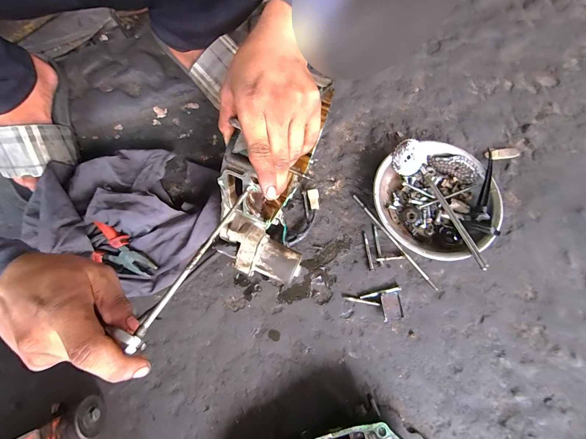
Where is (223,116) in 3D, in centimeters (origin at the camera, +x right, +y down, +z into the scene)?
(-7.4, -10.9, 27.2)

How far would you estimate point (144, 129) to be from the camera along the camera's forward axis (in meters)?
0.48

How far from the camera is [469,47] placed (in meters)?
0.57

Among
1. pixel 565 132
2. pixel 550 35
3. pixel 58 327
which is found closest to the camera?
pixel 58 327

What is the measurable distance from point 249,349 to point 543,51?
0.88m

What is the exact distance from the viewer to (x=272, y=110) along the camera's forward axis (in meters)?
0.23

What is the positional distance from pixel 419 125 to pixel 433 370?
439 mm

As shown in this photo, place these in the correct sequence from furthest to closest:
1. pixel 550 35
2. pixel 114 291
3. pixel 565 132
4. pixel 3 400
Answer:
pixel 550 35 > pixel 565 132 > pixel 3 400 > pixel 114 291

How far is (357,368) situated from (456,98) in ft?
1.84

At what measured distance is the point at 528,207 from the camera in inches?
18.59

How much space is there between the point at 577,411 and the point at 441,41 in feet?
2.33

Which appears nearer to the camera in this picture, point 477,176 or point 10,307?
point 10,307

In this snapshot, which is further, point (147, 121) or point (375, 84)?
point (375, 84)

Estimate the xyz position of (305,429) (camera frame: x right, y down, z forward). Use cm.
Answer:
(1.7, 28.6, 35.0)

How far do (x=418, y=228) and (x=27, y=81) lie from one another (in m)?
0.65

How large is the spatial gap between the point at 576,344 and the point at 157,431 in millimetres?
647

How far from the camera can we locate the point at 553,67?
1.876ft

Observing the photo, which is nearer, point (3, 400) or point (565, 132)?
point (3, 400)

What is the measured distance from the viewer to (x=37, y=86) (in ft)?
1.29

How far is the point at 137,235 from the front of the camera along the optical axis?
421 millimetres

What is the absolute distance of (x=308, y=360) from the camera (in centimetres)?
38.9

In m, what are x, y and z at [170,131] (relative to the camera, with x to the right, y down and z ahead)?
(-0.231, -0.168, 0.487)

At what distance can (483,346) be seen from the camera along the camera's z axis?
0.40m
